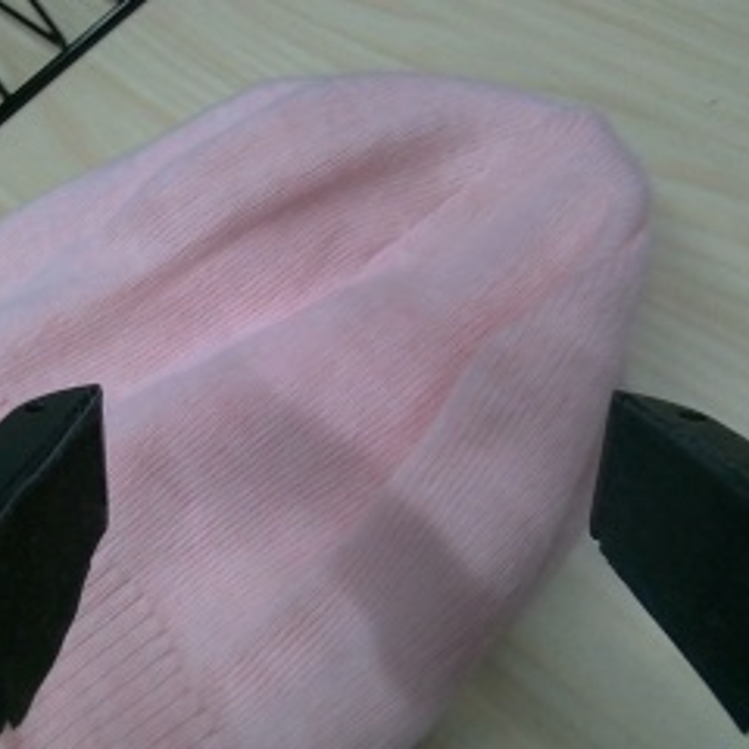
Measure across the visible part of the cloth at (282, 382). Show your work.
True span ~ 18.1 cm
Opposite edges: (162, 141), (444, 705)
Span in the image = sqrt((444 - 162)**2 + (705 - 141)**2) = 631 px
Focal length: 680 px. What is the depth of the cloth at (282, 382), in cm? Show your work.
Distance from the camera = focal length * true span / span in the image = 680 * 18.1 / 631 = 19.5 cm
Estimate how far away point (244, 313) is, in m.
0.198
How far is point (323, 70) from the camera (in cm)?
23.4
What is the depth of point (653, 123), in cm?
19.9
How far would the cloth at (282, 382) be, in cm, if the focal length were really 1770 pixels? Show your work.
Distance from the camera = focal length * true span / span in the image = 1770 * 18.1 / 631 = 50.8 cm
